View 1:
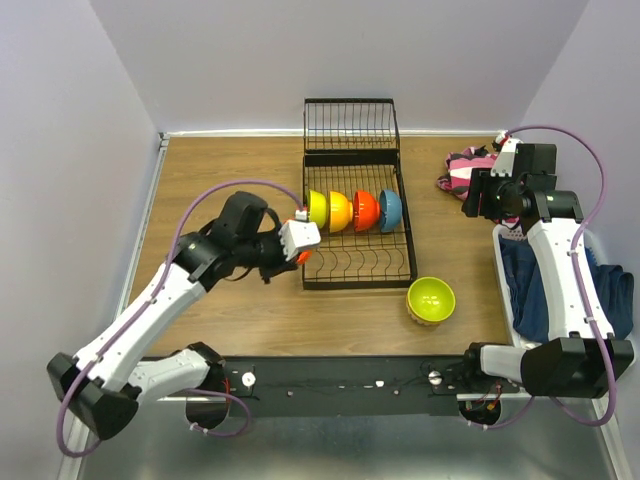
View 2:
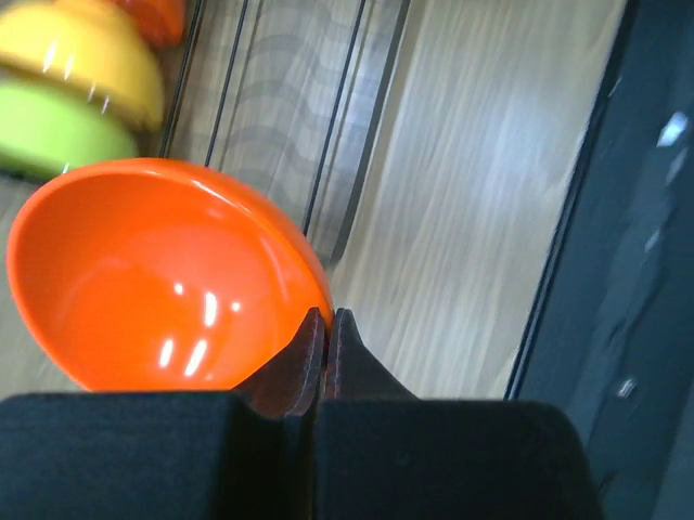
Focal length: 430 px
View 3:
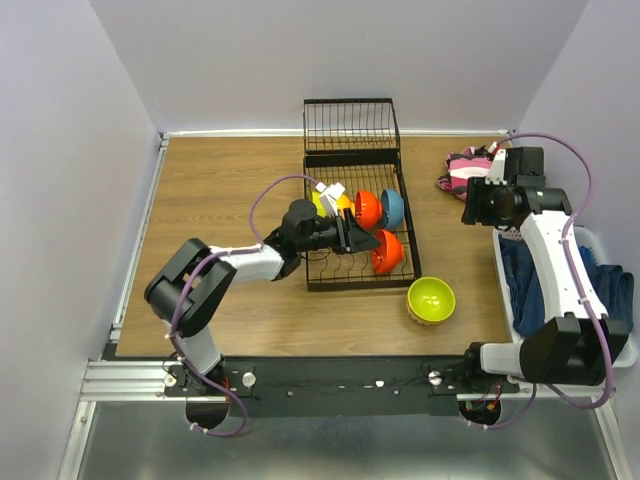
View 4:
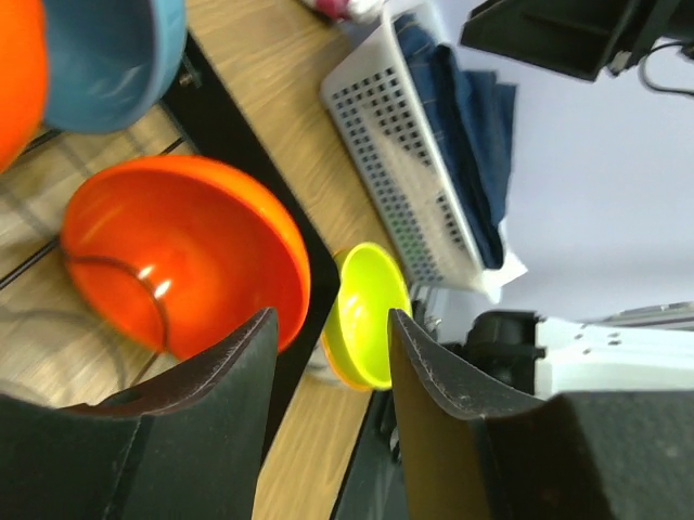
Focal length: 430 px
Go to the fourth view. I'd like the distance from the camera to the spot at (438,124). Around 0.453 meters
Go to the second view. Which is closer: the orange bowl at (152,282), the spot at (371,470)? The spot at (371,470)
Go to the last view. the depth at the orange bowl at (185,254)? Around 0.208 meters
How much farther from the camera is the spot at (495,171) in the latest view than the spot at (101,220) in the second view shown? 0.428 meters
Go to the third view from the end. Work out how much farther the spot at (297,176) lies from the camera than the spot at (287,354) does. Around 0.250 meters
